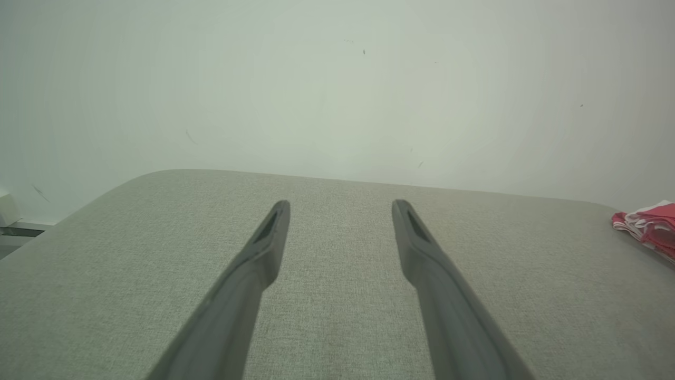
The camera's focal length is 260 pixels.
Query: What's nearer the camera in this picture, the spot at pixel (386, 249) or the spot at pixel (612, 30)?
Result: The spot at pixel (386, 249).
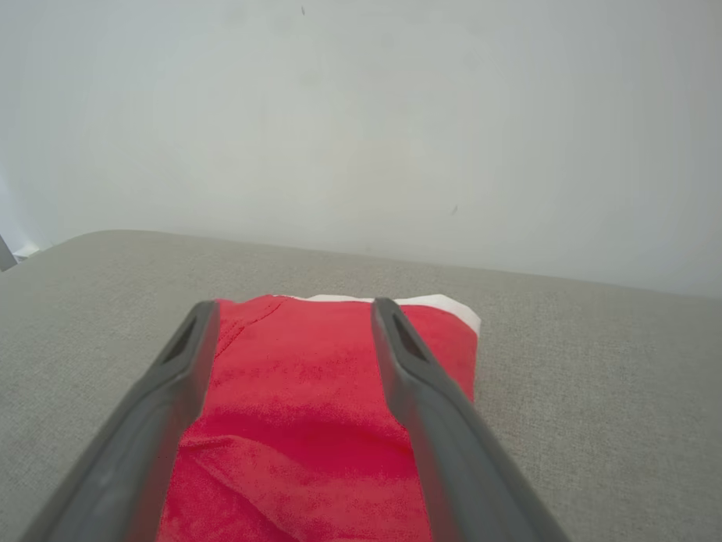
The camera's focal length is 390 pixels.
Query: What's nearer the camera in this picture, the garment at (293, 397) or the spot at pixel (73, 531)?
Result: The spot at pixel (73, 531).
